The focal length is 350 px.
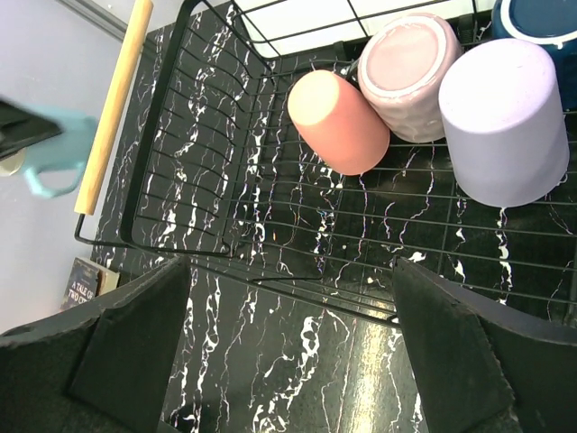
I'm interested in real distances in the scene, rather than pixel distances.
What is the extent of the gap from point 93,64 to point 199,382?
66.1cm

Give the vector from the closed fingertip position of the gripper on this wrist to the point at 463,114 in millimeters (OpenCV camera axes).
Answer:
(105, -83, 62)

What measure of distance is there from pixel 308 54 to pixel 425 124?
246mm

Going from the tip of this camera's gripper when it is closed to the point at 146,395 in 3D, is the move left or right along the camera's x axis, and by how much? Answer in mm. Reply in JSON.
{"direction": "left", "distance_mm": 43}

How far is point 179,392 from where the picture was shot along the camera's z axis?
503mm

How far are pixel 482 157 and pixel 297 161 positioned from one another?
265 mm

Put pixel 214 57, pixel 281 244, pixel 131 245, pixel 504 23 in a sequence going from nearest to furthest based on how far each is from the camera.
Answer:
1. pixel 504 23
2. pixel 131 245
3. pixel 281 244
4. pixel 214 57

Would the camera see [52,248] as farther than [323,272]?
Yes

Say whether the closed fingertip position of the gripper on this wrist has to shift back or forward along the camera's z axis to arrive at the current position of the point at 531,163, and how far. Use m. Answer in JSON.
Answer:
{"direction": "forward", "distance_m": 0.086}

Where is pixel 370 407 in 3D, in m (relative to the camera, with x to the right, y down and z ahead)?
(0.079, 0.189, 0.354)

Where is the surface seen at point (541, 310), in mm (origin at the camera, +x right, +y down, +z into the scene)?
(209, 76, 293)

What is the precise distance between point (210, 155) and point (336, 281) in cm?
30.3

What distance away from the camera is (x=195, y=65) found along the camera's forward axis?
2.118 ft

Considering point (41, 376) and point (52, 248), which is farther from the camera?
point (52, 248)

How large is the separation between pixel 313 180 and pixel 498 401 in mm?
387

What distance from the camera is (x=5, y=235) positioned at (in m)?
0.630

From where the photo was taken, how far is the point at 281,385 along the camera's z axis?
1.359ft

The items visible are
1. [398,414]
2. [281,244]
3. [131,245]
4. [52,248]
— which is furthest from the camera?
[52,248]

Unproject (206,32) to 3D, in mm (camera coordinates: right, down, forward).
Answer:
(-159, -347, 649)

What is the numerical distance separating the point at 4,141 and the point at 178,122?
327 mm

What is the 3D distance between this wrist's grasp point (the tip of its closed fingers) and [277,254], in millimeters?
309

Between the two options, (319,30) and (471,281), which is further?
(319,30)

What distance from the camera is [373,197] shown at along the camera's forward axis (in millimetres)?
398

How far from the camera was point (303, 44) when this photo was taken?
452mm

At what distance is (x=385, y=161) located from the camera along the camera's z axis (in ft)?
1.308

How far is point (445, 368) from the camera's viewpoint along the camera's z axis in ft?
0.315

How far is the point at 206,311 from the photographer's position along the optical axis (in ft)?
1.655
